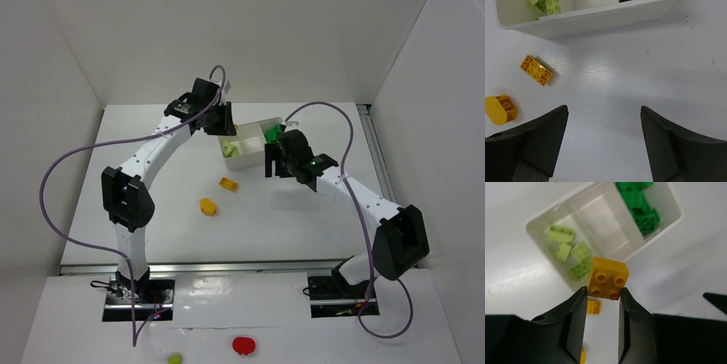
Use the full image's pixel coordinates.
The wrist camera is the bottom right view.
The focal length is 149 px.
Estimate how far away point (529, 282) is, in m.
0.310
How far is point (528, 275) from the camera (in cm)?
30.8
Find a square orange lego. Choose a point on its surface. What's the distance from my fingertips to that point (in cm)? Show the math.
Where the fingertips would meet: at (600, 291), depth ~ 14.9 cm
Square orange lego: at (607, 278), depth ~ 13.2 cm
Forward = object depth - fingertip depth = 13.2 - 14.9 = -1.7 cm
Right of the fingertips ~ 0.8 cm
Down from the fingertips ~ -1.3 cm
Straight-line distance = sqrt(forward**2 + right**2 + down**2) = sqrt((-1.7)**2 + 0.8**2 + (-1.3)**2) = 2.3 cm
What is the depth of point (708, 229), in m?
0.433
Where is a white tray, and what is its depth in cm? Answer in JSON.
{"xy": [541, 214], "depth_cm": 22.2}
